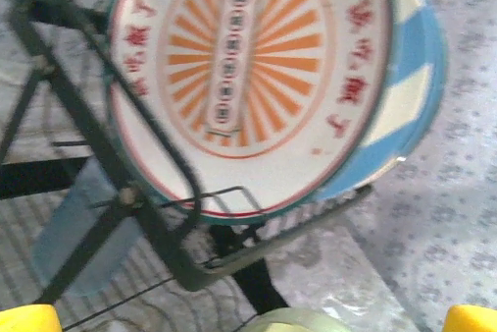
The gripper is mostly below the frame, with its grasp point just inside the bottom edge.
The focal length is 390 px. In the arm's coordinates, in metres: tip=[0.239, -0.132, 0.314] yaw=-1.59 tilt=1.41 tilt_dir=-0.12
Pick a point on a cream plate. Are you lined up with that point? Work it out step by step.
Cream plate: at (251, 74)
Where the gripper would land, going straight down: below the picture
Error right in the picture: about 0.001 m
Error up in the picture: about 0.170 m
Picture right, in the arm's axes = (cos(yaw), sin(yaw)) = (cos(-1.59), sin(-1.59)) = (-0.019, -1.000)
Picture up, in the arm's axes = (-sin(yaw), cos(yaw)) = (1.000, -0.019)
Move = error right * picture right + error up * picture up = 0.001 * (-0.019, -1.000) + 0.170 * (1.000, -0.019) = (0.170, -0.004) m
New position = tip + move = (0.239, -0.132) + (0.170, -0.004) = (0.409, -0.136) m
Length of the move = sqrt(0.170^2 + (-0.004)^2) = 0.170 m
Lined up (within 0.02 m)? 0.170 >= 0.02, so no
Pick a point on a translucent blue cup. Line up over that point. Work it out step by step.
Translucent blue cup: at (64, 231)
Where the gripper would land, going straight down: below the picture
Error right in the picture: about -0.051 m
Error up in the picture: about 0.185 m
Picture right, in the arm's axes = (cos(yaw), sin(yaw)) = (cos(-1.59), sin(-1.59)) = (-0.019, -1.000)
Picture up, in the arm's axes = (-sin(yaw), cos(yaw)) = (1.000, -0.019)
Move = error right * picture right + error up * picture up = -0.051 * (-0.019, -1.000) + 0.185 * (1.000, -0.019) = (0.186, 0.047) m
New position = tip + move = (0.239, -0.132) + (0.186, 0.047) = (0.425, -0.085) m
Length of the move = sqrt(0.186^2 + 0.047^2) = 0.192 m
Lined up before the move (within 0.02 m)? 0.192 >= 0.02, so no
